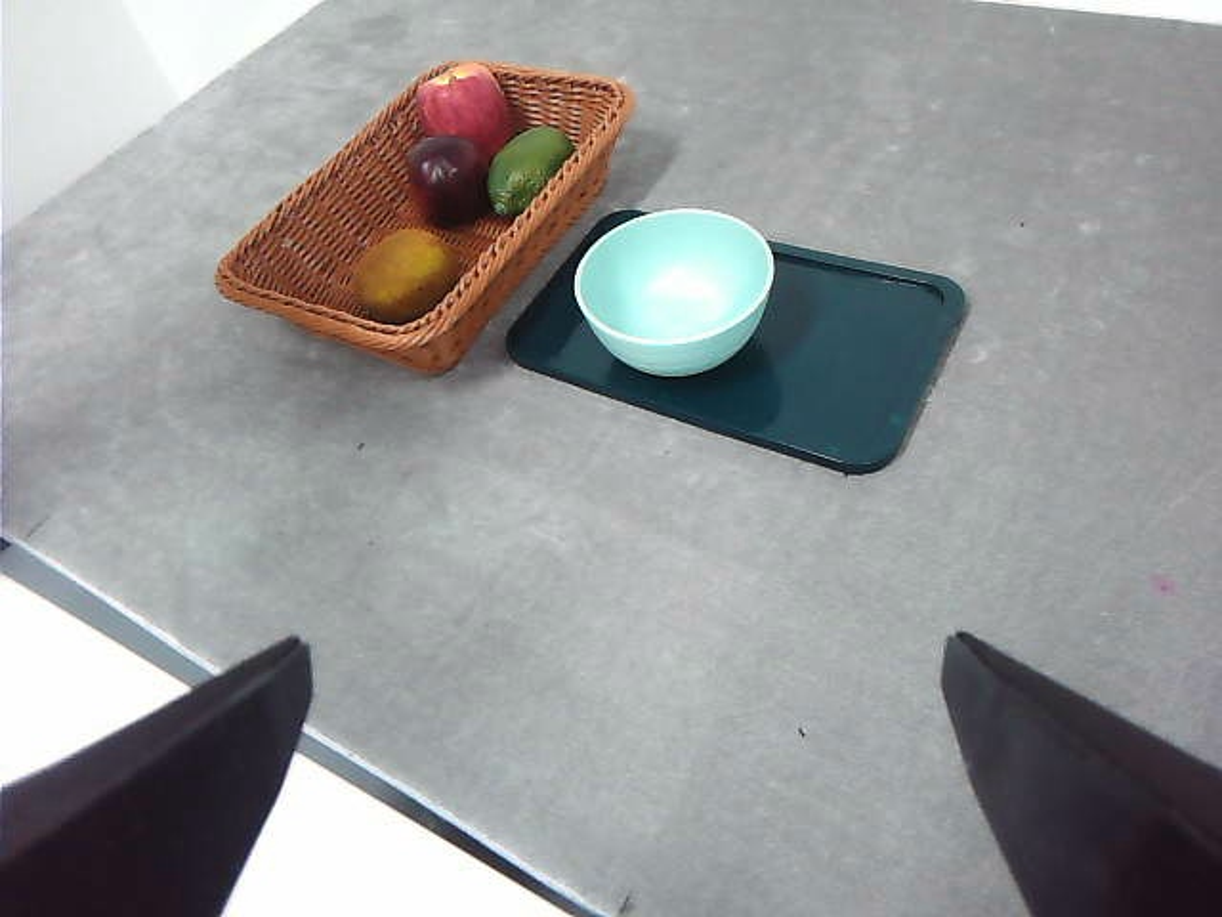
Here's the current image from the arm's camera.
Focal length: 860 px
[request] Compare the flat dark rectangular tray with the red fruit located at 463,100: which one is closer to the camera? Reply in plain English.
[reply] Should be the flat dark rectangular tray.
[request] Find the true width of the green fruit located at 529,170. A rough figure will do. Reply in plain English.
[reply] Around 42 mm across.
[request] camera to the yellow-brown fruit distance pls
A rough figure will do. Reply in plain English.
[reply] Around 569 mm.
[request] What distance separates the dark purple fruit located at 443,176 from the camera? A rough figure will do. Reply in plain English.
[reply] The depth is 621 mm.
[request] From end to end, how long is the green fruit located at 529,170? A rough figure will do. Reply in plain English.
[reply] around 75 mm
